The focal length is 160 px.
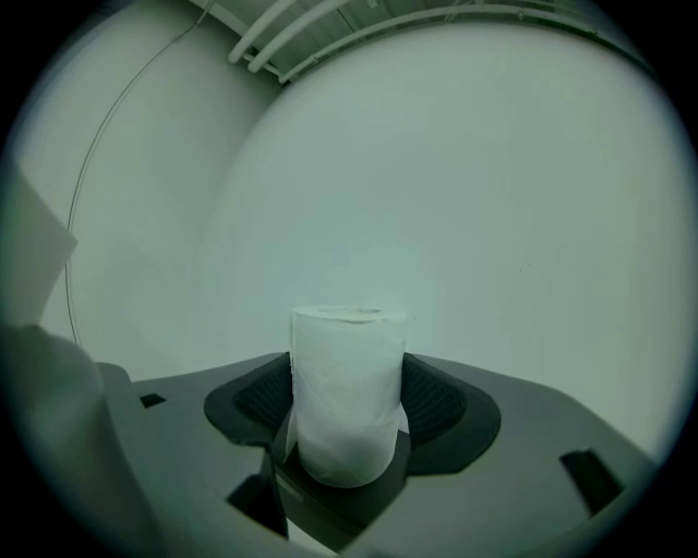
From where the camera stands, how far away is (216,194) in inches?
27.39

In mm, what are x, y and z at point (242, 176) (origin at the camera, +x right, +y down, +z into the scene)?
(-420, -394, 518)

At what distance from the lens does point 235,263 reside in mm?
369

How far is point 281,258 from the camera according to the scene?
10.80 inches

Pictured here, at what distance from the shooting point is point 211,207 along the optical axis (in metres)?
0.683

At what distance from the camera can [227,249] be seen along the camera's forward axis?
1.364 feet

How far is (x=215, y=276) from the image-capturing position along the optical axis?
1.367 ft

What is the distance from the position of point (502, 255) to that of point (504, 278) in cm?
2.5

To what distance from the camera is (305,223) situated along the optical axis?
0.262m

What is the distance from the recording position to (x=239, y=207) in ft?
1.465

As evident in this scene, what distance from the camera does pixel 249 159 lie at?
1.759ft

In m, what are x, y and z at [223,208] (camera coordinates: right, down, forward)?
(-0.520, -0.279, 0.549)

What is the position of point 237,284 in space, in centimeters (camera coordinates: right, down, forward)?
(-26.4, 1.9, 34.1)
